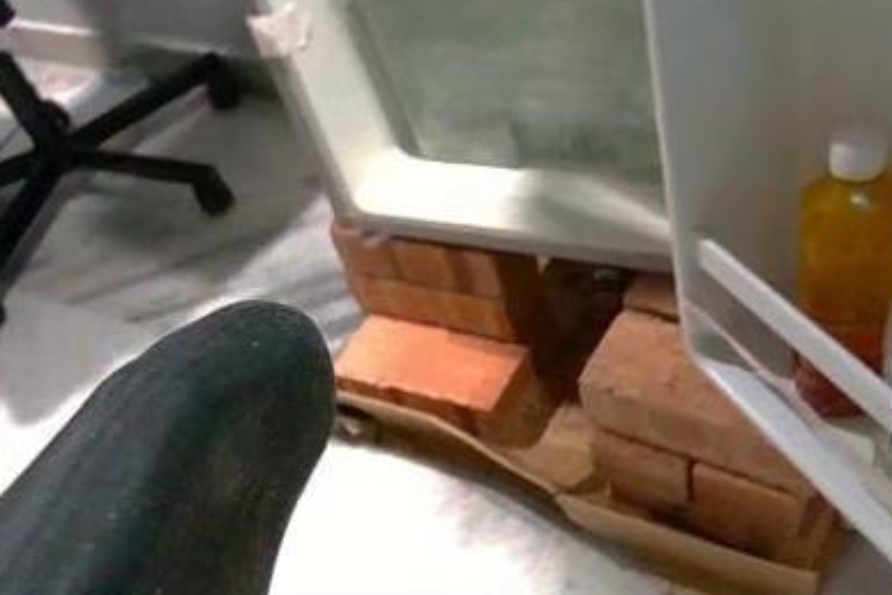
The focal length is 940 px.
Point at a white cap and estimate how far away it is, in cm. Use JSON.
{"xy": [860, 146], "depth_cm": 47.9}
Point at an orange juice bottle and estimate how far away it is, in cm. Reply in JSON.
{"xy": [856, 215], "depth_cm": 49.8}
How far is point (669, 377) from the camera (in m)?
0.799
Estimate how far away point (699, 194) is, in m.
0.561
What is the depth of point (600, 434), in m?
0.841
